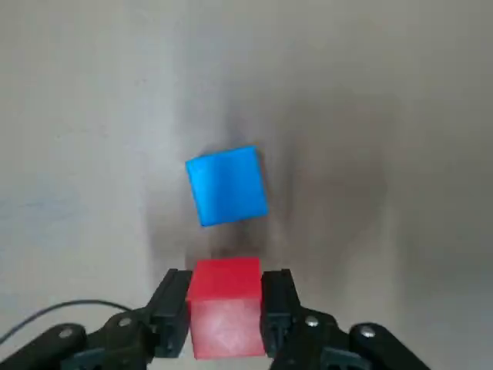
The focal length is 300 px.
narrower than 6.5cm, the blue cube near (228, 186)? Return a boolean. true
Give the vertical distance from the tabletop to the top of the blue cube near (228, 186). 3.2cm
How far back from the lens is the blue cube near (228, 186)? 15.2cm
